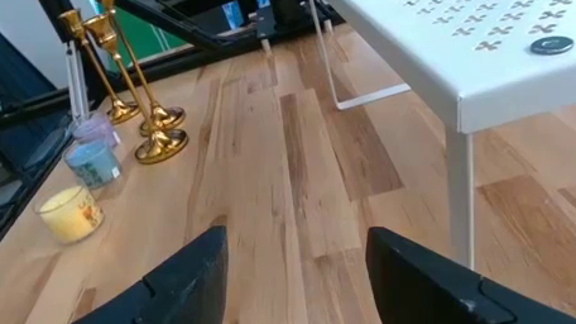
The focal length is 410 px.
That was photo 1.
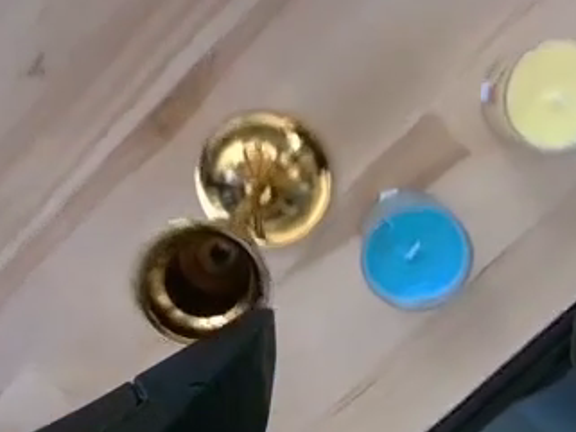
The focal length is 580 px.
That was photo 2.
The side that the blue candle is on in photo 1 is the left.
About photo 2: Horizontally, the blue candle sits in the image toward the right.
